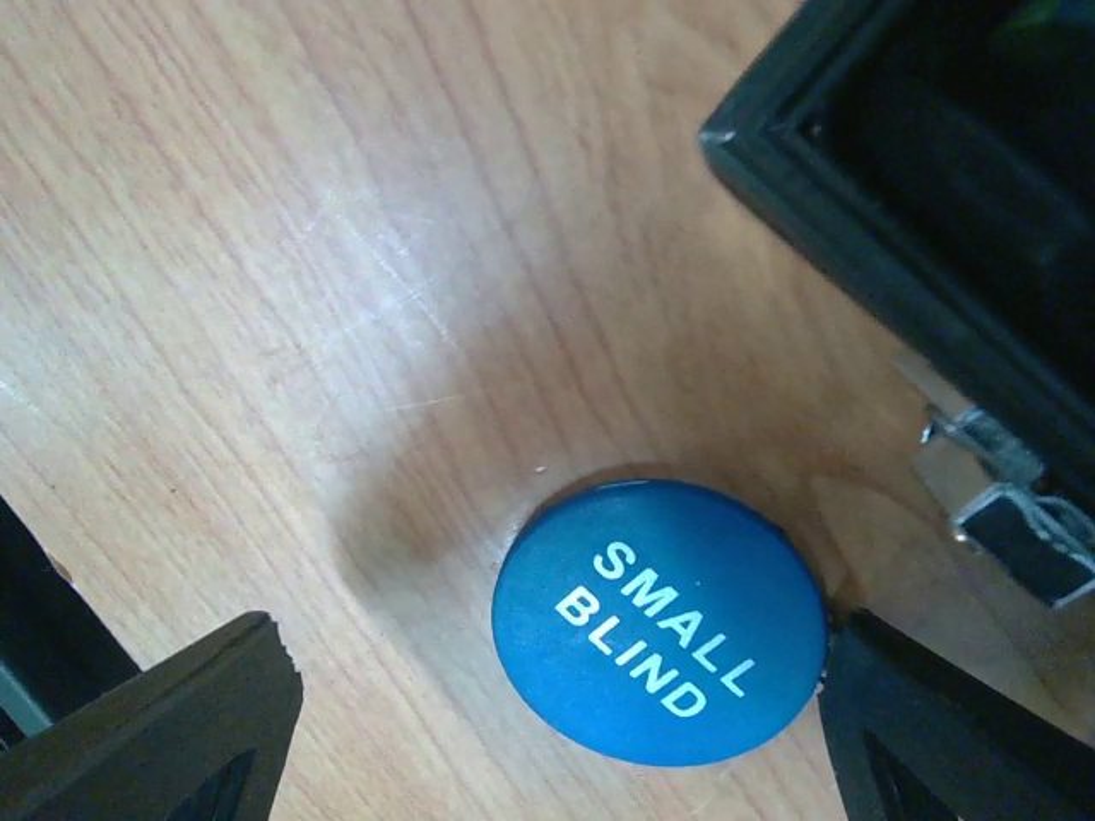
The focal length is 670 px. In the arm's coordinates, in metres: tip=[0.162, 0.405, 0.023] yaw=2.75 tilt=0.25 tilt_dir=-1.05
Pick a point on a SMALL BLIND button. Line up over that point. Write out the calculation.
SMALL BLIND button: at (659, 620)
Where the gripper would land: (558, 639)
Gap right in the image ≈ 0.014 m
Gap up in the image ≈ 0.005 m
Image right, in the arm's axes = (cos(yaw), sin(yaw)) = (cos(2.75), sin(2.75)) = (-0.924, 0.382)
Image up, in the arm's axes = (-sin(yaw), cos(yaw)) = (-0.382, -0.924)
Move = gap right * image right + gap up * image up = 0.014 * (-0.924, 0.382) + 0.005 * (-0.382, -0.924) = (-0.015, 0.001) m
Target = tip + move = (0.162, 0.405) + (-0.015, 0.001) = (0.147, 0.406) m
Distance to move = sqrt((-0.015)^2 + 0.001^2) = 0.015 m
Already lined up (within 0.02 m)? 0.015 < 0.02, so yes
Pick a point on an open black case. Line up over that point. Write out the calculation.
Open black case: at (958, 154)
Where the gripper would land: (558, 639)
Gap right in the image ≈ 0.032 m
Gap up in the image ≈ 0.063 m
Image right, in the arm's axes = (cos(yaw), sin(yaw)) = (cos(2.75), sin(2.75)) = (-0.924, 0.382)
Image up, in the arm's axes = (-sin(yaw), cos(yaw)) = (-0.382, -0.924)
Move = gap right * image right + gap up * image up = 0.032 * (-0.924, 0.382) + 0.063 * (-0.382, -0.924) = (-0.054, -0.046) m
Target = tip + move = (0.162, 0.405) + (-0.054, -0.046) = (0.108, 0.359) m
Distance to move = sqrt((-0.054)^2 + (-0.046)^2) = 0.071 m
Already lined up (within 0.02 m)? 0.071 >= 0.02, so no
